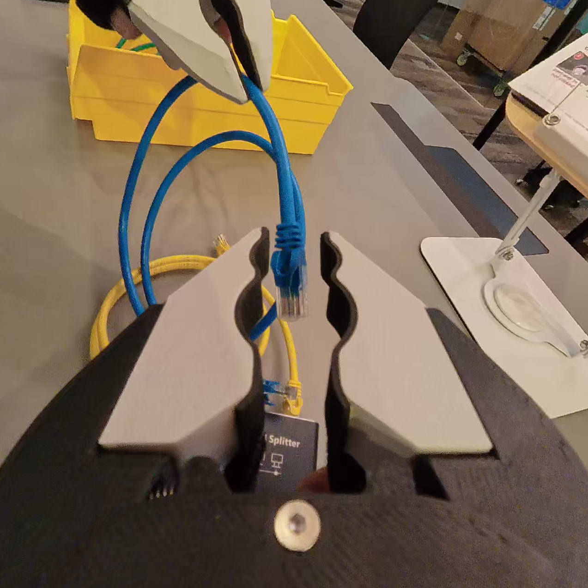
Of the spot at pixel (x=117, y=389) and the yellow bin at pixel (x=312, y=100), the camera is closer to the spot at pixel (x=117, y=389).
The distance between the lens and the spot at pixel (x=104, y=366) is 8 cm.
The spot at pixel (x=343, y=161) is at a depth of 52 cm.
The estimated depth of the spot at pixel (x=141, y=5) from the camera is 14 cm.
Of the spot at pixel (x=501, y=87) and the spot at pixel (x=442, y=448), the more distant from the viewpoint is the spot at pixel (x=501, y=87).
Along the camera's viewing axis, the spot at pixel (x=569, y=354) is 40 cm out.
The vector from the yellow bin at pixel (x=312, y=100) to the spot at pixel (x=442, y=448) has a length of 43 cm.
